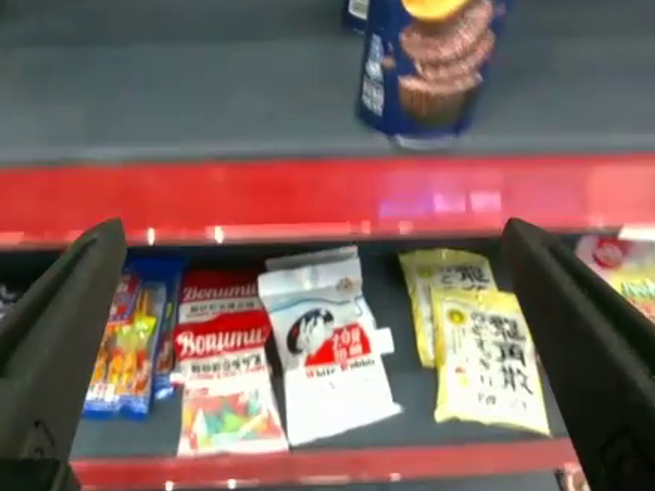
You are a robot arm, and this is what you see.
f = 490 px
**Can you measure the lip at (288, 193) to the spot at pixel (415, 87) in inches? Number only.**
3.2

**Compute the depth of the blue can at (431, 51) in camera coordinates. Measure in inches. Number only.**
9.2

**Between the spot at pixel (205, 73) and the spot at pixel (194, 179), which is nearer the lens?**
spot at pixel (194, 179)

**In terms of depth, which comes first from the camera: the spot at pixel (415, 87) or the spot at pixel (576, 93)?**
spot at pixel (415, 87)

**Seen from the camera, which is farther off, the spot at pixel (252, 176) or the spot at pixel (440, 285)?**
spot at pixel (440, 285)

